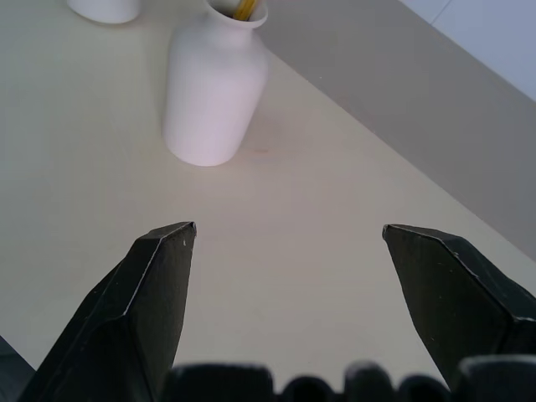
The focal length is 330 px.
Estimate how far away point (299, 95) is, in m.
0.431
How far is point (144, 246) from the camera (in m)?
0.074
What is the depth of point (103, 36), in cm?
35.9
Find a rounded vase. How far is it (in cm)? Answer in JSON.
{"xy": [213, 84], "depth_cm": 23.7}
